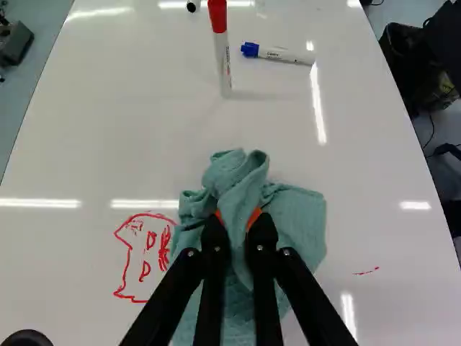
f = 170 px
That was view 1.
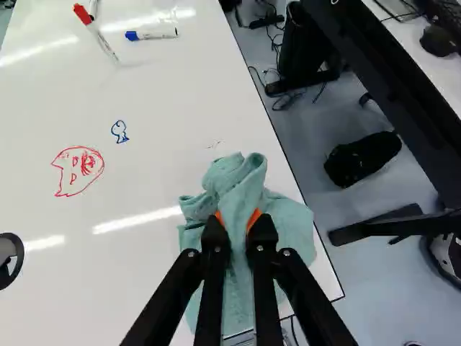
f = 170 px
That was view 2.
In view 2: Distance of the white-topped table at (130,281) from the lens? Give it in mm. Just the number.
250

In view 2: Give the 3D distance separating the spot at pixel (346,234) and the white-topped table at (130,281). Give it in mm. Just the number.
1070

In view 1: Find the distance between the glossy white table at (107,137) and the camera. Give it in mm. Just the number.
246

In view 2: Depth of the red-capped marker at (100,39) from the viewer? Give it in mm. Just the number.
319

